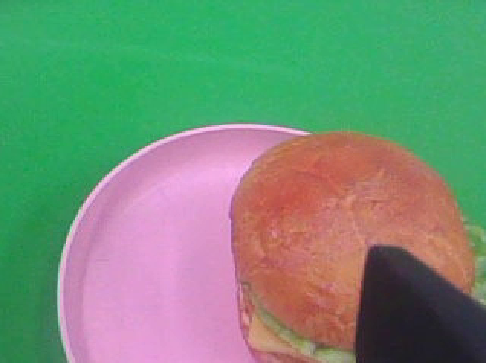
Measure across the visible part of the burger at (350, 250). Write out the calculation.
True span ≈ 11.3 cm
Endpoints: (243, 335), (442, 178)
Span in the image = √((442 − 243)² + (335 − 178)²) = 253 px
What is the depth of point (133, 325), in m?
0.37
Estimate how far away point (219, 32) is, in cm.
54.0
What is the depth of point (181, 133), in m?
0.43
